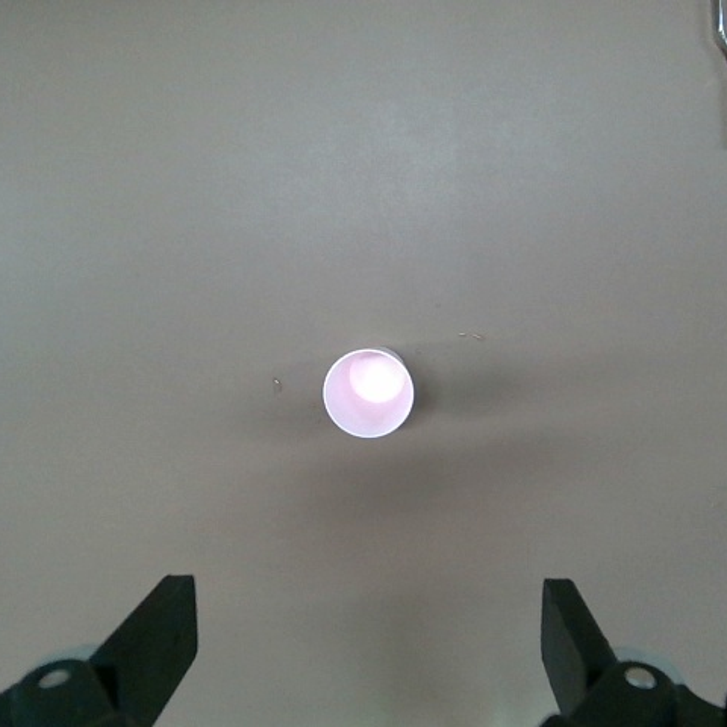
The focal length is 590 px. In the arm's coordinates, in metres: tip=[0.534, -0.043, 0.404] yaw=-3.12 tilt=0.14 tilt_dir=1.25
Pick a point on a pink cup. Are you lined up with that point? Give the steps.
Pink cup: at (368, 386)
Where the gripper would land: (418, 342)
Error right in the image ≈ -0.048 m
Error up in the image ≈ -0.042 m
Image right, in the arm's axes = (cos(yaw), sin(yaw)) = (cos(-3.12), sin(-3.12)) = (-1.000, -0.022)
Image up, in the arm's axes = (-sin(yaw), cos(yaw)) = (0.022, -1.000)
Move = error right * image right + error up * image up = -0.048 * (-1.000, -0.022) + (-0.042) * (0.022, -1.000) = (0.047, 0.043) m
Goal = tip + move = (0.534, -0.043) + (0.047, 0.043) = (0.581, 0.000) m
Length of the move = sqrt(0.047^2 + 0.043^2) = 0.064 m
Lined up (within 0.02 m)? 0.064 >= 0.02, so no
